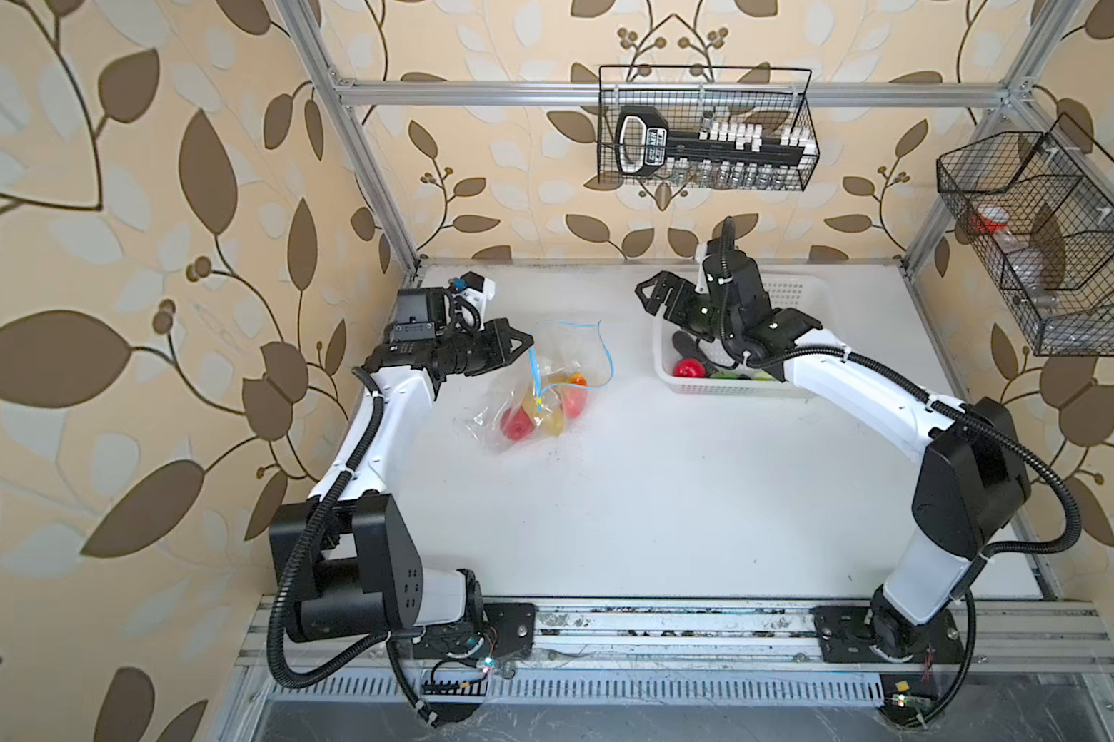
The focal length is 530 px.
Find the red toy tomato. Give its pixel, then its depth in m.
(689, 368), 0.966 m
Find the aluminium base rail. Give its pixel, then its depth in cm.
(1046, 651), 74.2 cm
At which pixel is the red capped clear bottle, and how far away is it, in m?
(991, 219), 0.821 m
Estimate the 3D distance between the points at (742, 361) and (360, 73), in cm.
82.9
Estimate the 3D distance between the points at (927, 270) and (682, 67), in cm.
74.8
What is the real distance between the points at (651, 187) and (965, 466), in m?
0.81
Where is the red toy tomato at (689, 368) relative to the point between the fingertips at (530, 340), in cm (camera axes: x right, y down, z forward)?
26.7, 5.7, 12.9
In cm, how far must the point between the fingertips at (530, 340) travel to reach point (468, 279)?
14.0
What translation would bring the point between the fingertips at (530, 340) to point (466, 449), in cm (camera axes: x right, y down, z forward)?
-12.6, 19.3, 7.6
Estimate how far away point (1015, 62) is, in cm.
89.6
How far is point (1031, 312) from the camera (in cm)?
65.2
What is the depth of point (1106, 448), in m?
0.76
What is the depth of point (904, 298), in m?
1.17
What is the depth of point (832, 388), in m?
0.57
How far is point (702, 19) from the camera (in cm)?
85.3
